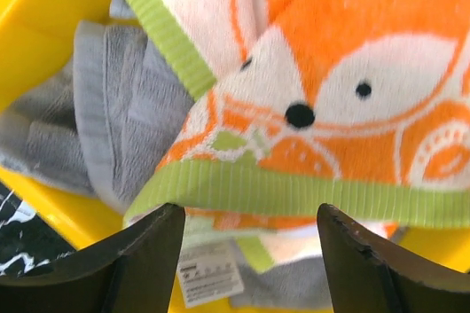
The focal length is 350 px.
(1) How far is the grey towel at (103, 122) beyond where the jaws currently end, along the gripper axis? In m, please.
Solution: 0.049 m
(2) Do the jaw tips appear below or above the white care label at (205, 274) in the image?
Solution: above
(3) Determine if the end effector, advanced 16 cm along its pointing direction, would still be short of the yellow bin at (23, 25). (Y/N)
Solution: N
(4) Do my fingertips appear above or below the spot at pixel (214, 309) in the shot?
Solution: above
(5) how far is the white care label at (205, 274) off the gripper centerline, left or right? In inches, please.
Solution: 0.9 in left
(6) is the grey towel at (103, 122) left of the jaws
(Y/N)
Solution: Y
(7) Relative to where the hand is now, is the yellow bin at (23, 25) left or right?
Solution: left
